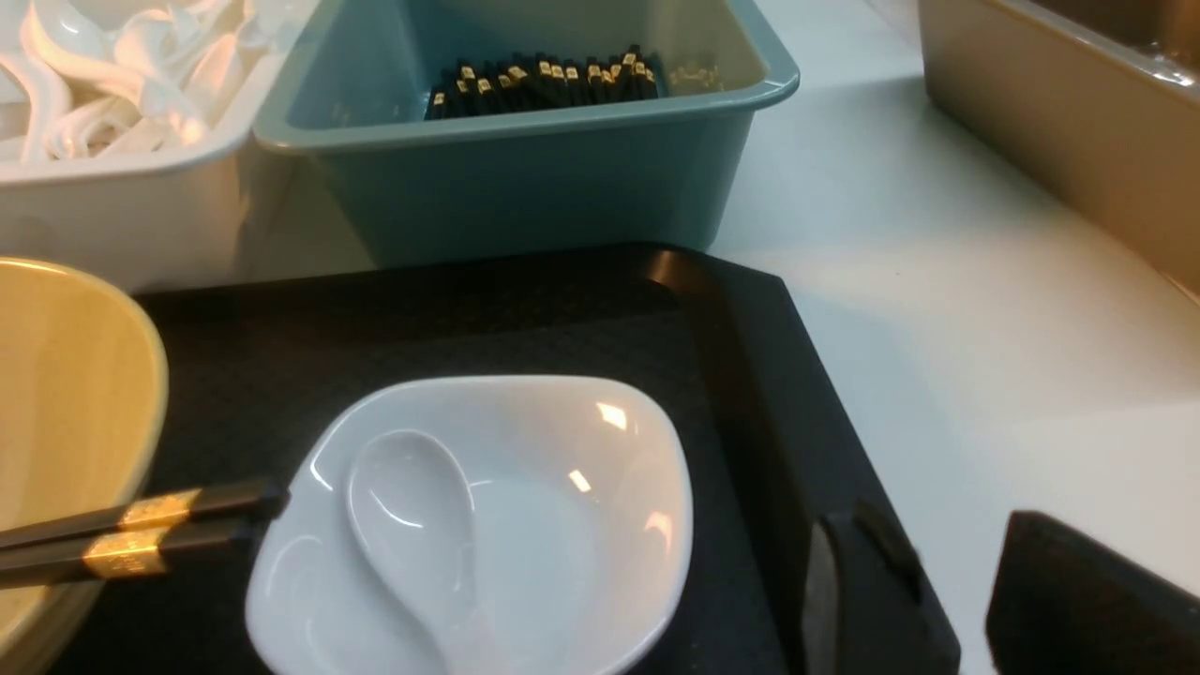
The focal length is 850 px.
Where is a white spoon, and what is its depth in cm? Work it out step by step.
Location: (410, 504)
Edge pixels: (373, 568), (473, 547)
Size in the image = sqrt((473 - 373)**2 + (568 - 547)**2) = 102 px
True size ~ 3.1 cm
Depth = focal length * true size / size in the image = 850 * 3.1 / 102 = 25.8 cm
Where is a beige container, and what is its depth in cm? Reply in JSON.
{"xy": [1064, 76], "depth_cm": 39.4}
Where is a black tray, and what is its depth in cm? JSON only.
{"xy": [656, 317], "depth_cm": 37.0}
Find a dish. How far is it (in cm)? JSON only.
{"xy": [560, 442], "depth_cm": 28.8}
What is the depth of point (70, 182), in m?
0.339
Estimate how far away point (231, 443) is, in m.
0.326
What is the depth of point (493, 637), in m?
0.250
